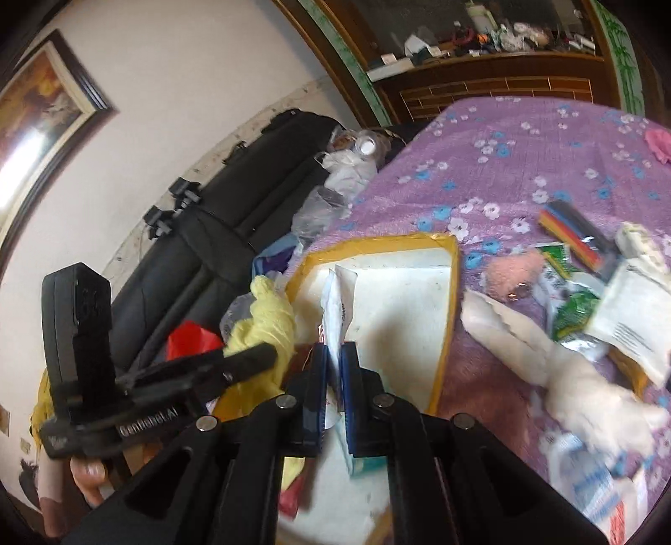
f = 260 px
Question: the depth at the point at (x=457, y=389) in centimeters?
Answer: The camera is separated from the point at (x=457, y=389) by 17 cm.

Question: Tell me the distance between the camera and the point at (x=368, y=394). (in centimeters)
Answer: The camera sees the point at (x=368, y=394) at a depth of 9 cm.

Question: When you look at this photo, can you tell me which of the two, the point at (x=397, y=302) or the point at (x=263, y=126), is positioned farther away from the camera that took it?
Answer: Of the point at (x=397, y=302) and the point at (x=263, y=126), the one with the larger depth is the point at (x=263, y=126).

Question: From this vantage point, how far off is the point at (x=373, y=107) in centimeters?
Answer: In this image, the depth of the point at (x=373, y=107) is roughly 138 cm.

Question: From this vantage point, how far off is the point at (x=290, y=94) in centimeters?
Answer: Relative to the camera, the point at (x=290, y=94) sits at a depth of 129 cm.

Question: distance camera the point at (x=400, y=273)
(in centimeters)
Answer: From the lens, the point at (x=400, y=273) is about 27 cm away.

